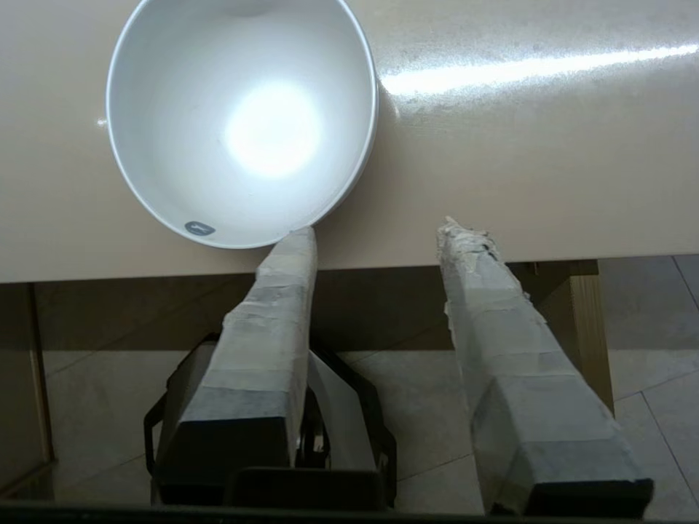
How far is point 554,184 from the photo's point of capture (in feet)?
0.725

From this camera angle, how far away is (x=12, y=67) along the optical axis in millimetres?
266

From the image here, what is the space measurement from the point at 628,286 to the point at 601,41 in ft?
3.471

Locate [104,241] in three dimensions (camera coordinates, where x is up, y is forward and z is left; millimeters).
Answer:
(12, 267, 140)

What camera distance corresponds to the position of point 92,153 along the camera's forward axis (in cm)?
26.3

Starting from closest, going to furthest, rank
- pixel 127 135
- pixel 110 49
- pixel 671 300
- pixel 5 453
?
1. pixel 127 135
2. pixel 110 49
3. pixel 671 300
4. pixel 5 453

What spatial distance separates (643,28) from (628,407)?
3.807ft

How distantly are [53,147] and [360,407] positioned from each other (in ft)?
2.811

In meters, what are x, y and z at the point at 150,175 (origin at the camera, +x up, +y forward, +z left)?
(0.037, 0.202, 0.086)

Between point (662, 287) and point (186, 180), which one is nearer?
point (186, 180)

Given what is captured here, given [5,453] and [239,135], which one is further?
[5,453]

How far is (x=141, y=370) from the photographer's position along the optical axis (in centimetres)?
139.0

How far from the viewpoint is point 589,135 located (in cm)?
21.6

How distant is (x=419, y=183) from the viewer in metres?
0.233

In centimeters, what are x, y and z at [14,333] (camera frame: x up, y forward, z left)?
(-20.8, 134.6, 97.0)

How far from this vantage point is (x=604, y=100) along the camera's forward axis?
0.214 metres

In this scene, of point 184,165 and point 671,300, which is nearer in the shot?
point 184,165

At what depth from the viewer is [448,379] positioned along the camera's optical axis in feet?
3.950

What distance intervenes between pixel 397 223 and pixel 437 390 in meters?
1.057

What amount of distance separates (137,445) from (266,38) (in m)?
1.481

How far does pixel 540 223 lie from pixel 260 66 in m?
0.152

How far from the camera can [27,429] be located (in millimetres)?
1391

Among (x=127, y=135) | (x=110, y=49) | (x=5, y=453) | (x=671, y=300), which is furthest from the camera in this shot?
(x=5, y=453)
